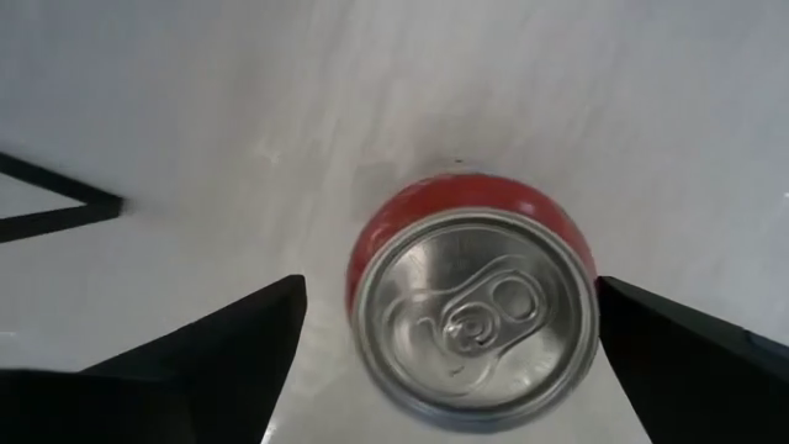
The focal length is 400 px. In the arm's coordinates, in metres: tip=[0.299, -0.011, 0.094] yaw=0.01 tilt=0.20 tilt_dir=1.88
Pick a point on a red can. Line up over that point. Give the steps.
Red can: at (472, 323)
Going straight down, the gripper lands at: (434, 295)
Offset right in the picture ~ 0.009 m
Offset up in the picture ~ -0.004 m
Picture right, in the arm's axes = (cos(yaw), sin(yaw)) = (cos(0.01), sin(0.01)) = (1.000, 0.010)
Picture up, in the arm's axes = (-sin(yaw), cos(yaw)) = (-0.010, 1.000)
Move = offset right * picture right + offset up * picture up = 0.009 * (1.000, 0.010) + (-0.004) * (-0.010, 1.000) = (0.009, -0.004) m
New position = tip + move = (0.299, -0.011) + (0.009, -0.004) = (0.308, -0.015) m
Length of the move = sqrt(0.009**2 + (-0.004)**2) = 0.010 m
Lined up before the move (within 0.02 m)? 0.010 < 0.02, so yes
